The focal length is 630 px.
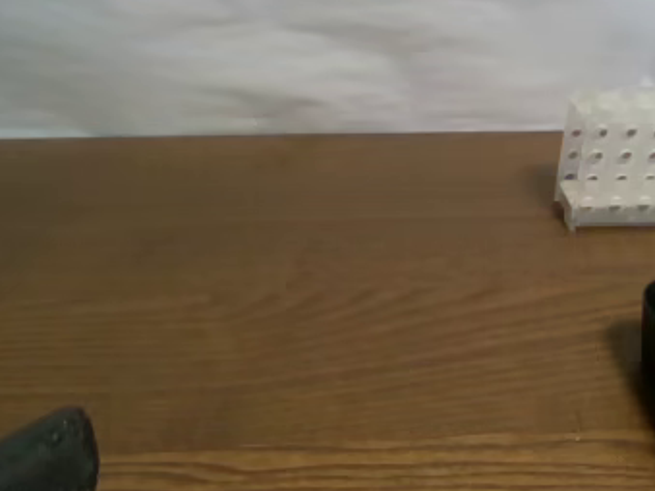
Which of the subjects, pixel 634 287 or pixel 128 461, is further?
pixel 634 287

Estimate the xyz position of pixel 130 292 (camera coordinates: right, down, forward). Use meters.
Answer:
(-0.129, 0.031, 0.433)

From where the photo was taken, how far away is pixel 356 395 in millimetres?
341

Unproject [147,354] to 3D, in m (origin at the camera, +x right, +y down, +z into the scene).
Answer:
(-0.103, 0.063, 0.381)

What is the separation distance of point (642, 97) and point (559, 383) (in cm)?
23.9

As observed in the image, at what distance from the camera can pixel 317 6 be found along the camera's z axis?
0.571 metres

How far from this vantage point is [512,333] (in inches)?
14.68

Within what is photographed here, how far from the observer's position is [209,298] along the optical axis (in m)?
0.422

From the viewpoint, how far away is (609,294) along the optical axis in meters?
0.397

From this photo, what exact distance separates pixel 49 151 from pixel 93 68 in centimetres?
9.1

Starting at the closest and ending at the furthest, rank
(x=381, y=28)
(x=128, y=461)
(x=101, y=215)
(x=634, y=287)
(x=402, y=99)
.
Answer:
(x=128, y=461), (x=634, y=287), (x=101, y=215), (x=381, y=28), (x=402, y=99)

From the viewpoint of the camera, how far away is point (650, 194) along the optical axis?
447mm

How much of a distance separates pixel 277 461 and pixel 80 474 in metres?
0.221

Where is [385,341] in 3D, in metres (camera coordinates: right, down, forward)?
(0.036, 0.057, 0.377)

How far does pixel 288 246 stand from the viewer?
468 mm

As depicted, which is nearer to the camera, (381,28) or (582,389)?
(582,389)

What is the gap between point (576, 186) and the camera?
17.64 inches

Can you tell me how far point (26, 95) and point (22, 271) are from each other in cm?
25.7

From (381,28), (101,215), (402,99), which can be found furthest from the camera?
(402,99)

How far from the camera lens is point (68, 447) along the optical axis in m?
0.098

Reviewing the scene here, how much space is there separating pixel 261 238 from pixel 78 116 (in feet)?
0.946

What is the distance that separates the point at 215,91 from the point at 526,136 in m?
0.314

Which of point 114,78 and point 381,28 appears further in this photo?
point 114,78
